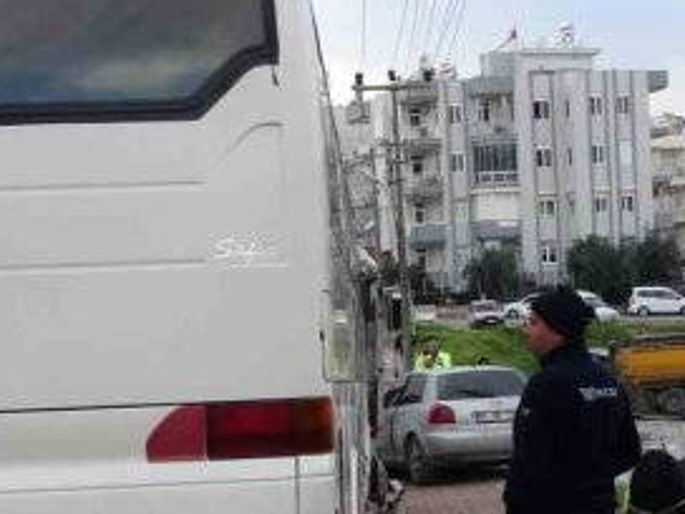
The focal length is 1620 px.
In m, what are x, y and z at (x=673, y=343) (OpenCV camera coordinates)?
(7.85, 2.05, 37.86)

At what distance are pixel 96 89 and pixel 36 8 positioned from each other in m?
0.38

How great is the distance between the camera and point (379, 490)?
48.3 ft

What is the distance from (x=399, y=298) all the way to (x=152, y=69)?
15612 millimetres

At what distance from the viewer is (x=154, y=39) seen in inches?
246

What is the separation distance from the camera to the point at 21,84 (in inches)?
244

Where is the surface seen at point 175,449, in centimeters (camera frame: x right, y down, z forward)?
(-62, 72, 602)

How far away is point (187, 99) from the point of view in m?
6.20

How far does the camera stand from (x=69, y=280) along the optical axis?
6038mm

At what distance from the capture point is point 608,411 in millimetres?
6044

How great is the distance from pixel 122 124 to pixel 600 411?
6.85 feet

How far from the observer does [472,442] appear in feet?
64.2

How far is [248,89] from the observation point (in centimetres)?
623

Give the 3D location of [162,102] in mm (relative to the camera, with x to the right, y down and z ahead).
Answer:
(-670, -576, 6193)

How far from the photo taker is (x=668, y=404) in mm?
36269
